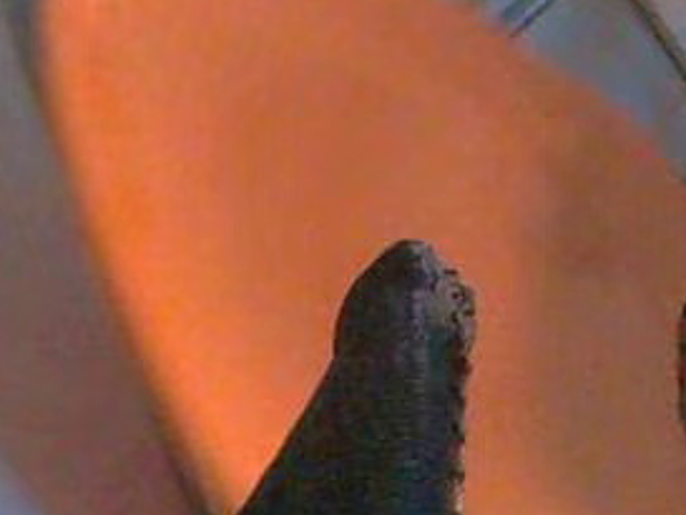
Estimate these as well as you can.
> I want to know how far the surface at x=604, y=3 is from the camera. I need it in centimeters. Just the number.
64.1
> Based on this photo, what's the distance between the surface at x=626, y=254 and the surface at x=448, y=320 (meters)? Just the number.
0.218
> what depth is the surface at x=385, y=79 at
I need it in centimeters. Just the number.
28.8
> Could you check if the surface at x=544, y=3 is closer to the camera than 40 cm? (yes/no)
No
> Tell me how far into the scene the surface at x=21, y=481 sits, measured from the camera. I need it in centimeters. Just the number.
17.8
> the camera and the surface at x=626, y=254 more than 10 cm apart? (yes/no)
Yes
